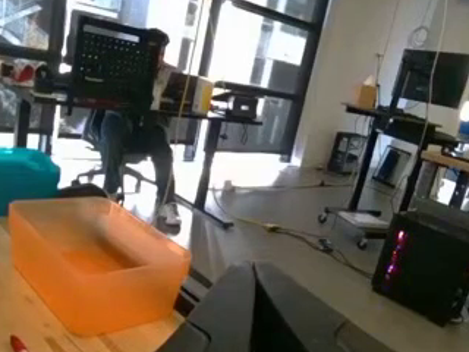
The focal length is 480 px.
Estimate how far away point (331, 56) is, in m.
5.059
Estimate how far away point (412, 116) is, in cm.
334.2
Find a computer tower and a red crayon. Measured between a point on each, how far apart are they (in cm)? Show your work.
Computer tower: pixel (431, 255), depth ~ 260.8 cm
Red crayon: pixel (21, 351), depth ~ 38.3 cm
Offset across the image ~ 137.7 cm
Depth offset = 260.8 - 38.3 = 222.5 cm
Total distance = sqrt(offset across the image**2 + depth offset**2) = sqrt(137.7**2 + 222.5**2) = 261.7 cm
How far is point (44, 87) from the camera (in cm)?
246.3
